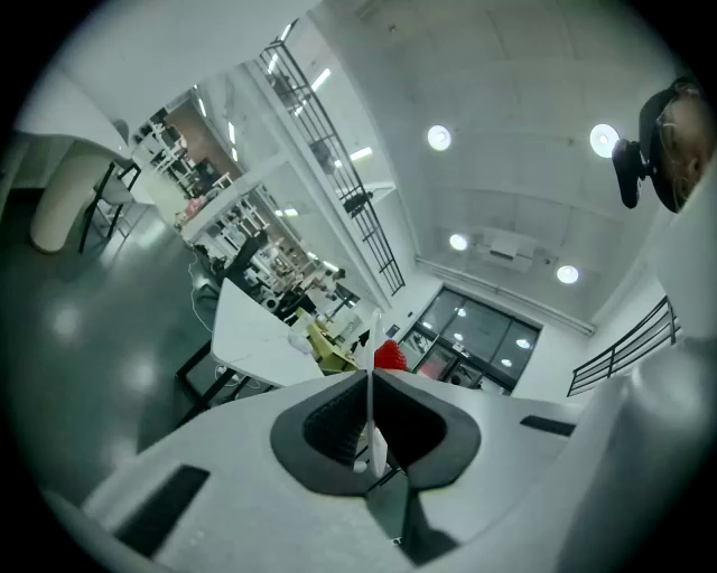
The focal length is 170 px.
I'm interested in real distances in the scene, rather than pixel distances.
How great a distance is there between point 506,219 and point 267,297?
6232 mm

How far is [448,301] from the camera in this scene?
18.354 feet

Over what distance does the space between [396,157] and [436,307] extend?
16.207 feet

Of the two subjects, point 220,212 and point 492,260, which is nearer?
point 220,212

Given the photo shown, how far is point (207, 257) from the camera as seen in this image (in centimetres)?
268.5

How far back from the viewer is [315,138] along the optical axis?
2.97 m

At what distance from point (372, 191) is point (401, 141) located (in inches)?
76.66

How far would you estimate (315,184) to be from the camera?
3.13 m

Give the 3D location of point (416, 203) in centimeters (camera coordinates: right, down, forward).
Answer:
(171.2, -274.3, 509.9)

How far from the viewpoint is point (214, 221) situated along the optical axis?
98.36 inches

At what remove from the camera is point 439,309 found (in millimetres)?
5562

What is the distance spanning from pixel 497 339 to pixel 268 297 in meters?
6.18

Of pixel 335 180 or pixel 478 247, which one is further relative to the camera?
pixel 478 247

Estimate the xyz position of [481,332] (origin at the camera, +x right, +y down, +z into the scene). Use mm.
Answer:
(3583, 1421, 4496)

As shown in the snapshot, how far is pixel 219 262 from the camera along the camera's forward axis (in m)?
2.48

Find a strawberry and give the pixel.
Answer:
[388,355]

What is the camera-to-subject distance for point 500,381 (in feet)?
11.42

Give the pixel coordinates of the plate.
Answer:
(371,385)

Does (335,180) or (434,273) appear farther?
(434,273)
